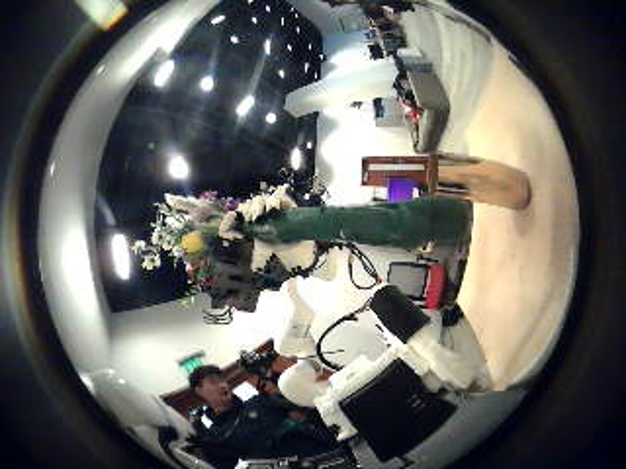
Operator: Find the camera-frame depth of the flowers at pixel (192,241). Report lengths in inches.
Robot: 8.0 in
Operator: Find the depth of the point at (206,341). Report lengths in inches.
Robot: 51.6 in
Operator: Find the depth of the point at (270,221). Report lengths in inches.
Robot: 6.8 in
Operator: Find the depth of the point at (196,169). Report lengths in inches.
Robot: 85.7 in
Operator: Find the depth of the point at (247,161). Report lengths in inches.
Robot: 120.4 in
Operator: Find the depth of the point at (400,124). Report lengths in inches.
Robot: 118.7 in
